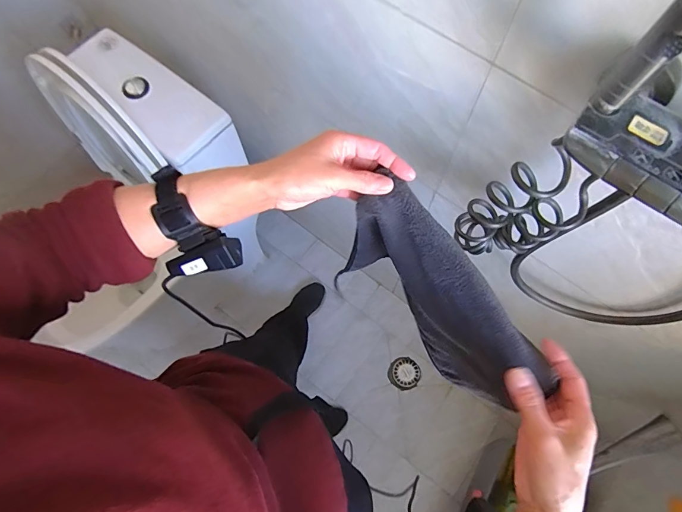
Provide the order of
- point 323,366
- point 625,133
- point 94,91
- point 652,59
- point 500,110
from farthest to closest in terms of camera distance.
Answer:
point 323,366 > point 94,91 > point 500,110 > point 625,133 > point 652,59

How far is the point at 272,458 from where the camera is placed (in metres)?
0.400

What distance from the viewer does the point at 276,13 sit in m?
0.683

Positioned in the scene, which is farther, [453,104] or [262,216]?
[262,216]

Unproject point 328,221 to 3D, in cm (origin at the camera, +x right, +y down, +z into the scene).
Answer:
(-4.3, -12.7, 147.8)

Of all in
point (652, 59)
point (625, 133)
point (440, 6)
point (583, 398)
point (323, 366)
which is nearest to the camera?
point (652, 59)

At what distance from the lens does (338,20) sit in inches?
21.69

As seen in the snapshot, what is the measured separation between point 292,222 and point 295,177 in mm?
1103

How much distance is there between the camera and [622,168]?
0.305 metres

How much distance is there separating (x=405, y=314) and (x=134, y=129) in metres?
0.959

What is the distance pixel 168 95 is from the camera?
0.821 m

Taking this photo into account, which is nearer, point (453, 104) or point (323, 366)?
point (453, 104)

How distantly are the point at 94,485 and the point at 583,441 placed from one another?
0.361 meters

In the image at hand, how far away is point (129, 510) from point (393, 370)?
1.182 metres

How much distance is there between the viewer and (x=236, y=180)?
366 mm

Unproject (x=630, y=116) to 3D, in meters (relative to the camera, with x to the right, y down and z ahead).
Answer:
(0.233, -0.112, 0.309)

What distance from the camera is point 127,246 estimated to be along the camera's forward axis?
37.6 cm

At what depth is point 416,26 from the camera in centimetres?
45.9

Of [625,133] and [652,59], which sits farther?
[625,133]

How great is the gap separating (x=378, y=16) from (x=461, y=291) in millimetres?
344

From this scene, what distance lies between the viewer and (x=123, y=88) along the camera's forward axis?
81.4 cm

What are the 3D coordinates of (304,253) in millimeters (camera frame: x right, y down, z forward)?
(-133, -8, 1481)

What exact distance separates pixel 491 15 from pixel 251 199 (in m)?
0.298
